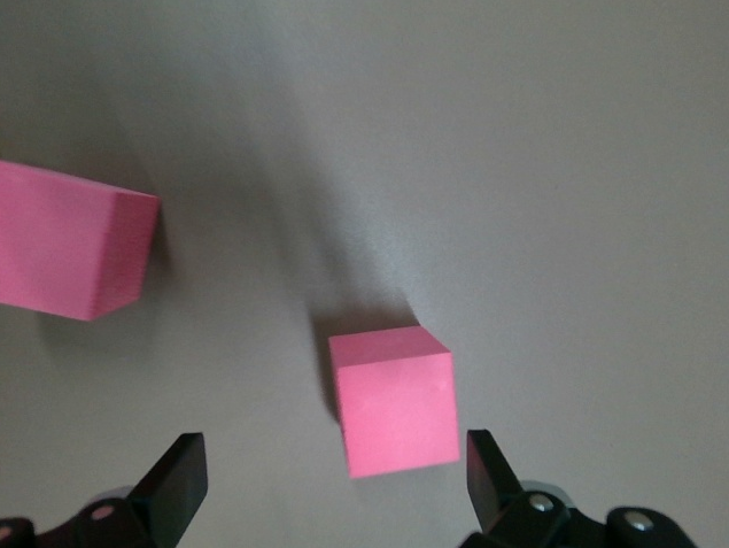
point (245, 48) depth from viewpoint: 24.5 cm
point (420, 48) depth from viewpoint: 25.7 cm
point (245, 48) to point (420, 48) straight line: 10.0 cm
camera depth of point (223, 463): 27.2 cm
